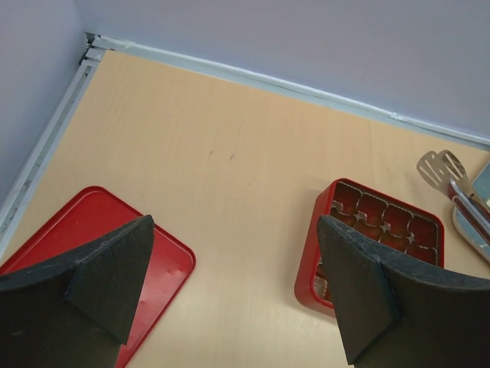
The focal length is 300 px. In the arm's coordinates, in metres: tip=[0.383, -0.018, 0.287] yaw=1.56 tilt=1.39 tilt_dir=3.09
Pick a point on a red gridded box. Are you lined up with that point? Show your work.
Red gridded box: at (390, 221)
Where the gripper would land, going straight down: (198, 299)
Error right in the image ≈ 0.283 m
Error up in the image ≈ 0.114 m
Image right, in the arm's axes = (cos(yaw), sin(yaw)) = (cos(1.56), sin(1.56)) = (0.011, 1.000)
Image up, in the arm's axes = (-sin(yaw), cos(yaw)) = (-1.000, 0.011)
Move = error right · image right + error up · image up = 0.283 · (0.011, 1.000) + 0.114 · (-1.000, 0.011) = (-0.111, 0.284) m
Goal = tip + move = (0.383, -0.018) + (-0.111, 0.284) = (0.272, 0.266) m
Distance to move = √((-0.111)² + 0.284²) = 0.305 m
Lined up (within 0.02 m)? 0.305 ≥ 0.02, so no
